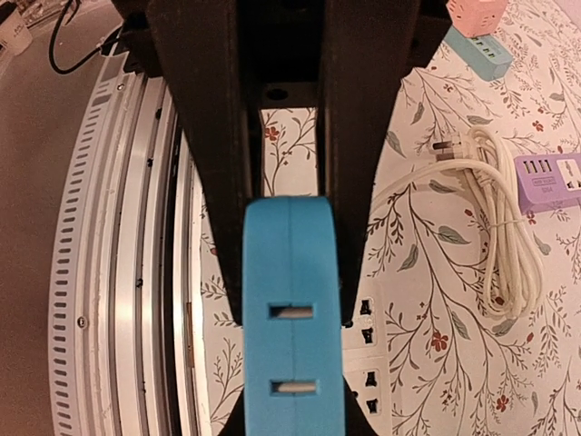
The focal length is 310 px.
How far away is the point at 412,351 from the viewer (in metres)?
0.210

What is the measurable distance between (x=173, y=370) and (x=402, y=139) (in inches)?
11.44

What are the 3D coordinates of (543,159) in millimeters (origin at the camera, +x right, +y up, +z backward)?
(243, 55, -228)

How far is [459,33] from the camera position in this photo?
0.294 m

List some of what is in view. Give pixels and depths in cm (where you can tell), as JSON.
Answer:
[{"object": "plug", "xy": [293, 336], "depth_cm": 4.7}, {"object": "coiled white cable", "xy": [495, 227]}, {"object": "purple strip", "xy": [554, 177], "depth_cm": 22.0}, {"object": "teal strip", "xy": [477, 50], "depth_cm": 28.5}]

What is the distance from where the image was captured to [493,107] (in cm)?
28.6

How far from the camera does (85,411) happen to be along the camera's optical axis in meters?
0.199

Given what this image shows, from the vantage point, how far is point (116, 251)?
25.4 centimetres

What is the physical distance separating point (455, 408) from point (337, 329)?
23.1 centimetres

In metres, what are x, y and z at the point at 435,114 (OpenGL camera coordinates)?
(0.148, 0.104, -0.284)

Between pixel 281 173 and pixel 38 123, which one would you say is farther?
pixel 38 123

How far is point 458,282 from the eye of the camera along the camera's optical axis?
0.741ft

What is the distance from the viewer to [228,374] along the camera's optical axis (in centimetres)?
21.3

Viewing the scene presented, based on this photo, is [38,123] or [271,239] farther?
[38,123]

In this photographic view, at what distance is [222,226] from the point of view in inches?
2.49

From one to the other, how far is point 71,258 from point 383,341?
0.293 m

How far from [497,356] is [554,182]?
6.63 inches

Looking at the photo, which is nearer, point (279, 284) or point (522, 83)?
point (279, 284)
